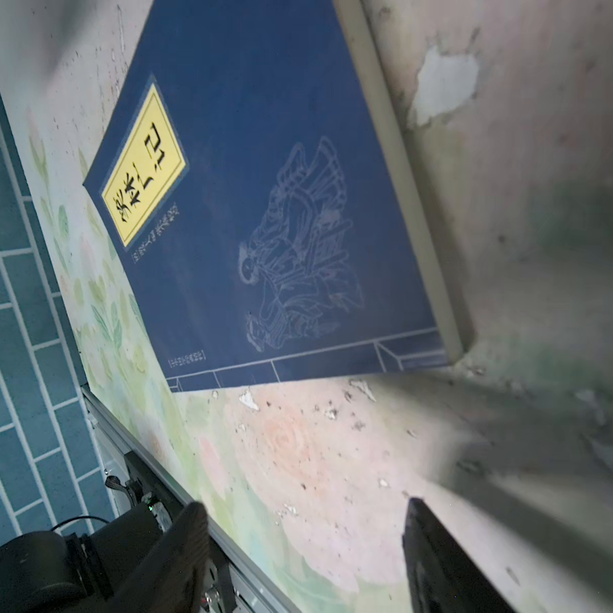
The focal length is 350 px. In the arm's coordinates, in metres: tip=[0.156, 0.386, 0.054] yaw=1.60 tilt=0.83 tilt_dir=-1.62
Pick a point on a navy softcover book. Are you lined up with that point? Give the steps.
Navy softcover book: at (242, 184)
Spot straight below the gripper: (380, 446)
Error right in the picture ≈ -0.053 m
Error up in the picture ≈ 0.077 m
Picture right, in the arm's axes = (cos(yaw), sin(yaw)) = (cos(1.60), sin(1.60)) = (-0.029, 1.000)
Picture up, in the arm's axes = (-sin(yaw), cos(yaw)) = (-1.000, -0.029)
Move = error right · picture right + error up · picture up = -0.053 · (-0.029, 1.000) + 0.077 · (-1.000, -0.029) = (-0.075, -0.055) m
Target = tip + move = (0.156, 0.386) + (-0.075, -0.055) = (0.081, 0.331) m
Length of the move = √((-0.075)² + (-0.055)²) = 0.093 m
Lined up (within 0.02 m)? 0.093 ≥ 0.02, so no
